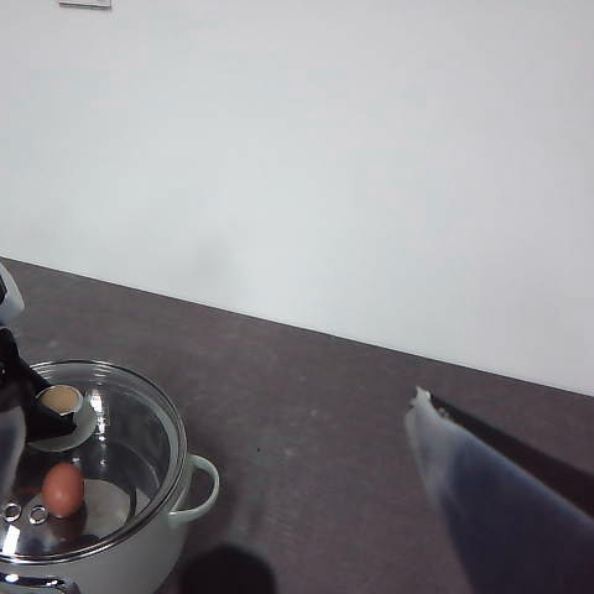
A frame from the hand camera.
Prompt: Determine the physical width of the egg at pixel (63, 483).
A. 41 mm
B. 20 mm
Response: A. 41 mm

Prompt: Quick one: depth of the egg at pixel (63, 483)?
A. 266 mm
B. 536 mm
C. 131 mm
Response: B. 536 mm

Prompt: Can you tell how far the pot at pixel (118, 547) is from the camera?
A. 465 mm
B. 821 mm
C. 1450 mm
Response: A. 465 mm

